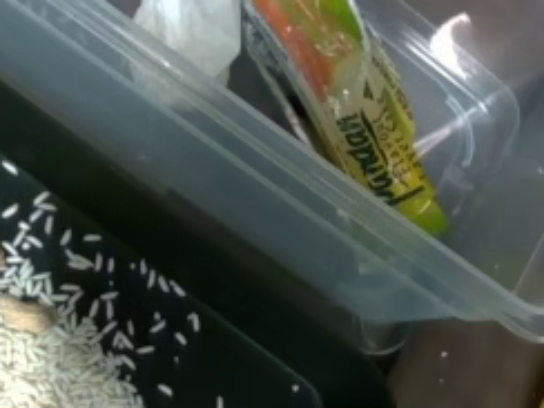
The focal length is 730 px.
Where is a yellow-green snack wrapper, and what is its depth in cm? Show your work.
Location: (317, 50)
Endpoints: (304, 107), (391, 66)
Size in the image = √((391 - 304)² + (107 - 66)²) = 96 px
Physical size ≈ 3.8 cm
Distance = focal length · physical size / size in the image = 730 · 3.8 / 96 = 28.9 cm
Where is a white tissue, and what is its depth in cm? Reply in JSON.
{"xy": [188, 12], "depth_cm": 25.1}
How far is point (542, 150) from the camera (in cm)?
27.7
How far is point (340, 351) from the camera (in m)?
0.26
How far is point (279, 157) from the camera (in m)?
0.19
